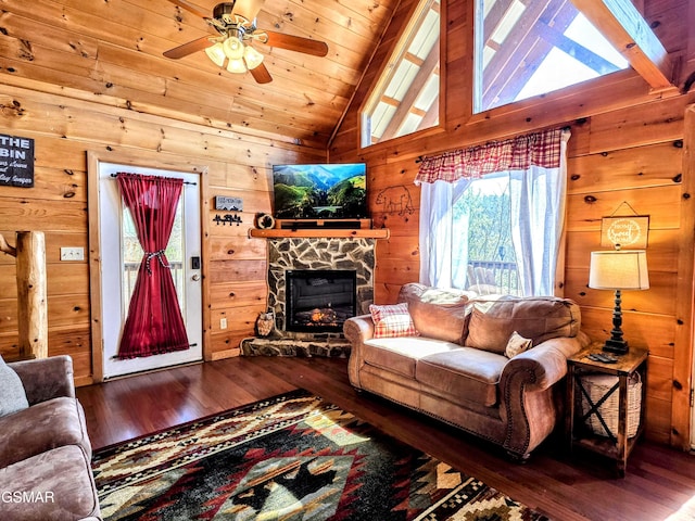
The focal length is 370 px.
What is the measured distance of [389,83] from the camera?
440cm

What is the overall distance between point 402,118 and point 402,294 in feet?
6.70

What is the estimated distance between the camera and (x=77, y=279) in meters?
3.45

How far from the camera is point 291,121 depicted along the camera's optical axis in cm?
466

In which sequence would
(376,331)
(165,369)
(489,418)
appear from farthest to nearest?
1. (165,369)
2. (376,331)
3. (489,418)

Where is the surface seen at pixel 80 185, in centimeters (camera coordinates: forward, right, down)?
(343, -245, -69)

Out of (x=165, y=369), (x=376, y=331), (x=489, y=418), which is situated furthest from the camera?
(x=165, y=369)

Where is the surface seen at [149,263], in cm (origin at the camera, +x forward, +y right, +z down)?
(376, -200, 3)

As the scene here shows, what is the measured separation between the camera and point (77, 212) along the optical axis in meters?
3.42

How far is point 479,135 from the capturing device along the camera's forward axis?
348cm

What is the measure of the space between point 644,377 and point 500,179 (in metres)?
1.83

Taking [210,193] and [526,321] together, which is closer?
[526,321]

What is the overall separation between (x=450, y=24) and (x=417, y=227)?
6.68 ft

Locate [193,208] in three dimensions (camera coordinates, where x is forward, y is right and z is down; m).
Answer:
(4.08, -1.68, -0.56)

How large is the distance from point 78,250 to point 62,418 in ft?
7.07

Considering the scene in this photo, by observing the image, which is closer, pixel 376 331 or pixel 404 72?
pixel 376 331

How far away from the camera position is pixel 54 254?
3.32m

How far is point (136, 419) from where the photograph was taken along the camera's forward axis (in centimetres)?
285

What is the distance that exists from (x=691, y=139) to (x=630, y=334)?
132cm

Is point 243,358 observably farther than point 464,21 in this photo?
Yes

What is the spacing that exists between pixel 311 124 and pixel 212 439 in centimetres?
379

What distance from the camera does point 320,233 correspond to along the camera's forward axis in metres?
4.41

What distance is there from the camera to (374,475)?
2.13 metres
